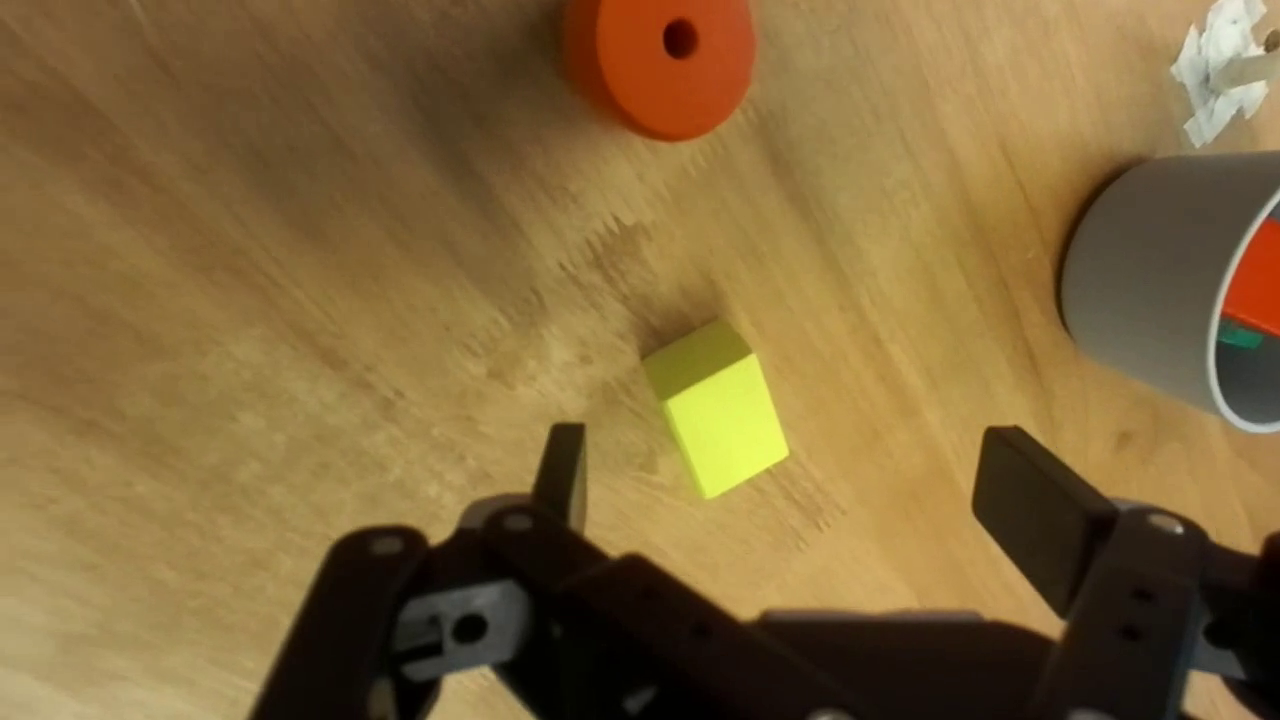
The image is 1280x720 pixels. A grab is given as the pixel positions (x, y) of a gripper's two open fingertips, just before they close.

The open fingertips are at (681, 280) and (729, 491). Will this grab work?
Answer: Yes

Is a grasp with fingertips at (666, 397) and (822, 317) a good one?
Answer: No

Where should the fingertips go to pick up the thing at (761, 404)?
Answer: [[617, 441], [767, 360]]

